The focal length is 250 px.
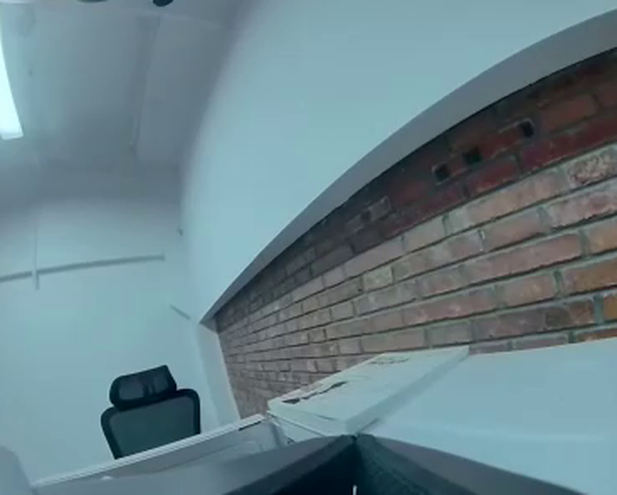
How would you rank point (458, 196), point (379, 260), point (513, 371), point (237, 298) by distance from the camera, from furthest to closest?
1. point (237, 298)
2. point (379, 260)
3. point (458, 196)
4. point (513, 371)

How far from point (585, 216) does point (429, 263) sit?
33.2 cm

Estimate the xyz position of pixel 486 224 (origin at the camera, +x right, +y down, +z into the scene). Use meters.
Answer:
(0.345, -0.061, 0.434)

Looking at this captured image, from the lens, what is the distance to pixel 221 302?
1709 millimetres

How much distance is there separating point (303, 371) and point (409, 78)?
3.520 feet

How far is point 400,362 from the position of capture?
0.35m

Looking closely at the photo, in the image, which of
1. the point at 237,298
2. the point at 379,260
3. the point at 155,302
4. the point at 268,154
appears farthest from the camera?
the point at 155,302

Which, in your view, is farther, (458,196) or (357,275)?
(357,275)

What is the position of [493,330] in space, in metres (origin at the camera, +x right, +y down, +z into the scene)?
(0.367, 0.153, 0.403)

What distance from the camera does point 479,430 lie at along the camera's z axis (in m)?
0.12

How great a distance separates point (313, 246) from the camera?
3.067ft

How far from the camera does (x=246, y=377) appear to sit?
5.731ft

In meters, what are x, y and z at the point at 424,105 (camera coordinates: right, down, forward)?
(0.191, -0.261, 0.412)

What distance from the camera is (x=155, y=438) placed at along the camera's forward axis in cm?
99.7

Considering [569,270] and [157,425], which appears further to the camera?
[157,425]

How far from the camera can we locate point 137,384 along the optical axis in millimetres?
1132

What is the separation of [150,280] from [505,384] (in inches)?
114.26

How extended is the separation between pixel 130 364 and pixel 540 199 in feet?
9.63

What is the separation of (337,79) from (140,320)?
8.497 feet

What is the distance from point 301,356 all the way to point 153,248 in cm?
226.6

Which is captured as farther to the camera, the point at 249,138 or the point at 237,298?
the point at 237,298

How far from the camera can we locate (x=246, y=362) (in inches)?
67.53

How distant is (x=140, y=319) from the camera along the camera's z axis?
2274 millimetres
